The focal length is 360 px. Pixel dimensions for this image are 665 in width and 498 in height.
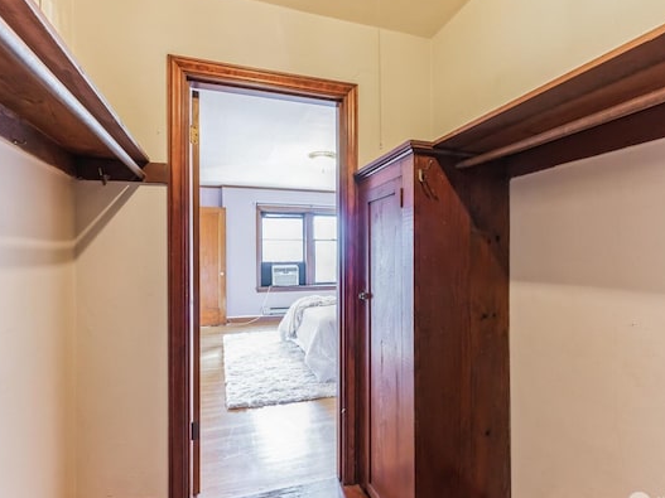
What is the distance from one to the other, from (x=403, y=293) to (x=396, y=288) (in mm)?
61

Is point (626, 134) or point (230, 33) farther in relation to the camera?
point (230, 33)

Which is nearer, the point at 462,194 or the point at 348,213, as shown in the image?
the point at 462,194

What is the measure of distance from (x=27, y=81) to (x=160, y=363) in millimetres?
1268

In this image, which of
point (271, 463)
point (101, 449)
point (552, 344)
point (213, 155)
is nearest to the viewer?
point (552, 344)

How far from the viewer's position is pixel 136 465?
5.47 feet

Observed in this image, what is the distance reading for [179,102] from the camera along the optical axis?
5.79ft

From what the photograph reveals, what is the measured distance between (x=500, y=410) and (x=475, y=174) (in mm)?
1033

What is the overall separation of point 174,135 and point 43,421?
1.29 meters

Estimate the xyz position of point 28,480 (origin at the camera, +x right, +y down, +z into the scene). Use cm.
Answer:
(-97, 74, 115)

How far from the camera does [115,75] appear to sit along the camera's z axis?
1.70 meters

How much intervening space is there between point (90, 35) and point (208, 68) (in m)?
0.52

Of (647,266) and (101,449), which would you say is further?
(101,449)

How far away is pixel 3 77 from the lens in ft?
2.87

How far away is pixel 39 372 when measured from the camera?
1.27m

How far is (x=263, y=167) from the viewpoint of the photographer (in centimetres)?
512

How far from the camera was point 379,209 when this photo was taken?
1.74 metres

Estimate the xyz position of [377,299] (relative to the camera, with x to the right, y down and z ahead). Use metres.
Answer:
(0.23, 0.25, 1.75)

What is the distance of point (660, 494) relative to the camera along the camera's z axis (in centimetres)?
101

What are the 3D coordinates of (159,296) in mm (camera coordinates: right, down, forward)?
(-828, 232, 1723)

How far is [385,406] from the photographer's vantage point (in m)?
1.67

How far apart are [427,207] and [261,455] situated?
1.89m

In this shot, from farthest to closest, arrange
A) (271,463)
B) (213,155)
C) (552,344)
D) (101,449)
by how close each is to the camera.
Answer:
(213,155)
(271,463)
(101,449)
(552,344)
